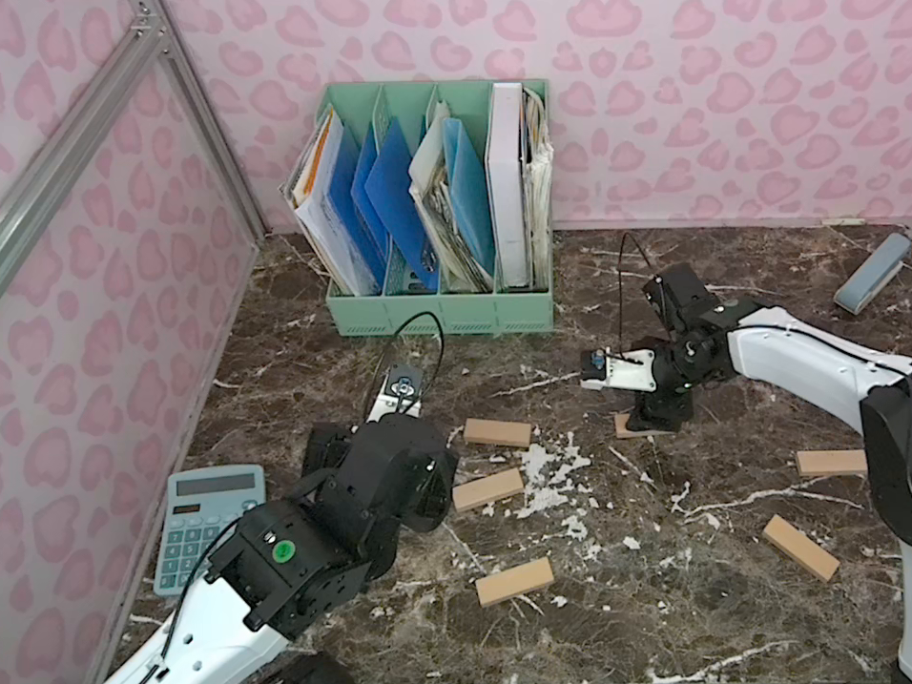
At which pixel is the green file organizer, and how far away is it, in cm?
(417, 207), 97.3 cm
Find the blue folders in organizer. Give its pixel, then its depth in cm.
(379, 205), 100.8 cm
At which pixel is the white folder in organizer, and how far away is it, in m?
(507, 177), 0.961 m
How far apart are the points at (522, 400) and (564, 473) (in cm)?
12.8
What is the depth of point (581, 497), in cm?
92.7
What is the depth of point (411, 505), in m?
0.556
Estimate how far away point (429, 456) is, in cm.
54.7
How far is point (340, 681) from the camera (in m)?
0.675
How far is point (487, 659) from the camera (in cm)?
80.5
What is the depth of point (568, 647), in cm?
81.2
